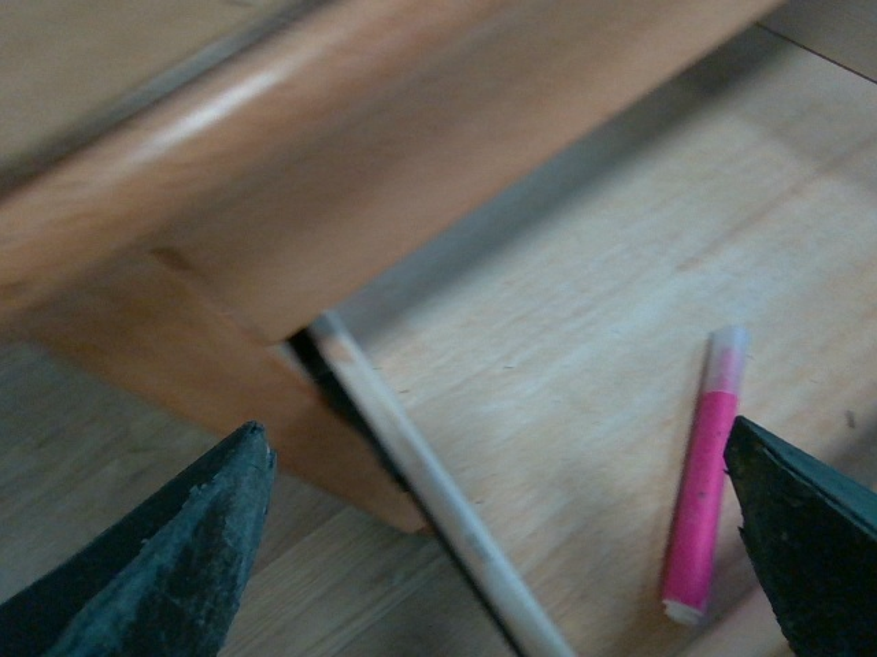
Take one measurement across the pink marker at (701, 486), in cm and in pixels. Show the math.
Actual span ≈ 13.4 cm
Endpoints: (680, 621), (726, 328)
Apparent span = sqrt((726 - 680)^2 + (621 - 328)^2) = 297 px
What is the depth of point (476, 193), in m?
0.188
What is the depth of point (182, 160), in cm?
10.7
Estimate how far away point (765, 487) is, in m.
0.087
